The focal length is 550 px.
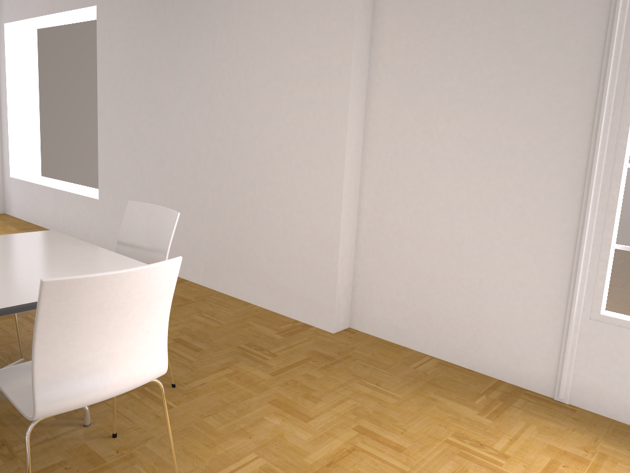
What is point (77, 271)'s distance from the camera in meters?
2.36

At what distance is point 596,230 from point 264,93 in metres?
2.38

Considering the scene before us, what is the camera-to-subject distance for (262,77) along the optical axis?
3991mm

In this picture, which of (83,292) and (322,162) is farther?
(322,162)

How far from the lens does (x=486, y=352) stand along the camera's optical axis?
3241 mm

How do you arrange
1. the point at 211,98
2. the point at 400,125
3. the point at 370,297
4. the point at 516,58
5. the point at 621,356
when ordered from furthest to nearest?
the point at 211,98
the point at 370,297
the point at 400,125
the point at 516,58
the point at 621,356

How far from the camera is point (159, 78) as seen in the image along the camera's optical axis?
4820 mm

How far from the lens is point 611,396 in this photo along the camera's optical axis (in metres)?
2.82

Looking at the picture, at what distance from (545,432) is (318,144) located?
2175mm

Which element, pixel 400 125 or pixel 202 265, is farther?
pixel 202 265

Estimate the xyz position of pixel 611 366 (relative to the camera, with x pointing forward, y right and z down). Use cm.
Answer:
(280, 152, 73)

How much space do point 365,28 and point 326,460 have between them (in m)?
2.57

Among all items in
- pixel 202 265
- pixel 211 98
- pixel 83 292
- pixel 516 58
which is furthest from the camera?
pixel 202 265

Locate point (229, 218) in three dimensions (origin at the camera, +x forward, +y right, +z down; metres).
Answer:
(4.38, -0.69, -0.05)

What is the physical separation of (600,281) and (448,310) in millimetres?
894

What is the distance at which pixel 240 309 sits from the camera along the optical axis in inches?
164

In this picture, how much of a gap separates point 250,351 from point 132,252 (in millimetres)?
958

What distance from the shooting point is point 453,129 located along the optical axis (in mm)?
3247

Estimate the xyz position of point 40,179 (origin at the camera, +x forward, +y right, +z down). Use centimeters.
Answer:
(712, -358, -59)

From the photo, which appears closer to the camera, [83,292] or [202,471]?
[83,292]

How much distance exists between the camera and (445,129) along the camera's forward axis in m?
3.28

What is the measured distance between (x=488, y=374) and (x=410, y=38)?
6.86 feet

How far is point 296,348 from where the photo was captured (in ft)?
11.4
